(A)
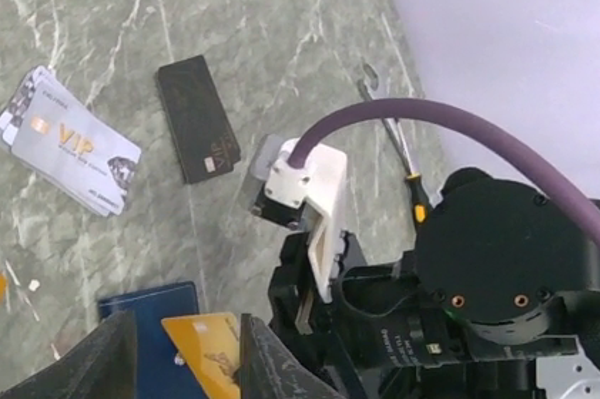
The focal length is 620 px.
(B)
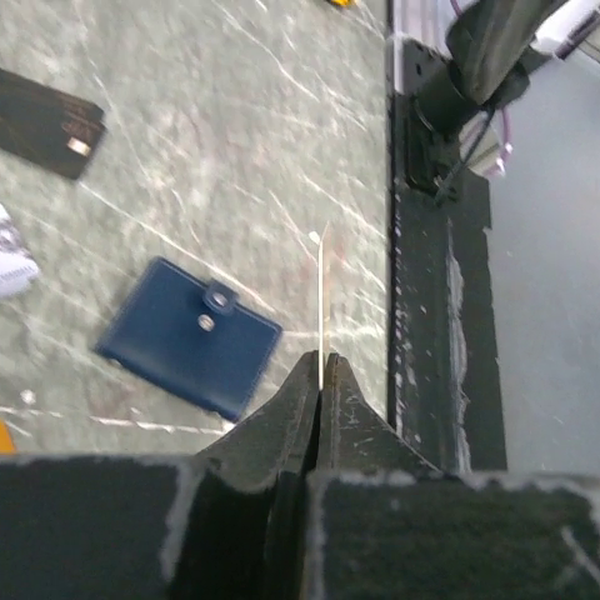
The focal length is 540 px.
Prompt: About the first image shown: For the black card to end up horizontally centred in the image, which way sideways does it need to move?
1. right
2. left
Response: 1. right

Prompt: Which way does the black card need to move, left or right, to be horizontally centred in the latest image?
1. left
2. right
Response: 2. right

